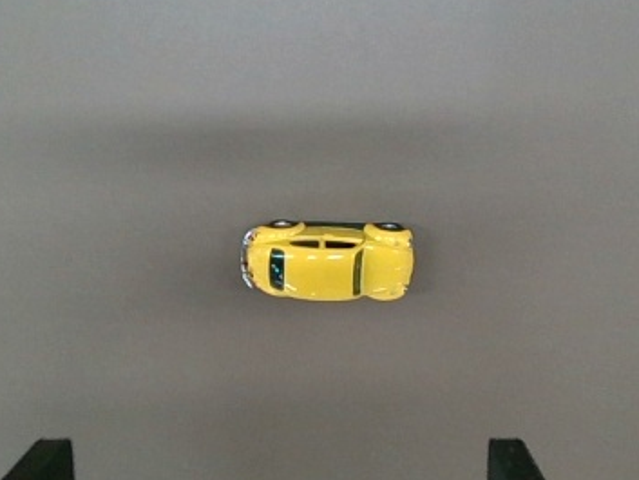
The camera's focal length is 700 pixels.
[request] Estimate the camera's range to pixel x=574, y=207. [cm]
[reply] about 45.4 centimetres
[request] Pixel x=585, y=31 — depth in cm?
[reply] about 41.9 centimetres
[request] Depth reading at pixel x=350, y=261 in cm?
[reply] about 42.4 centimetres
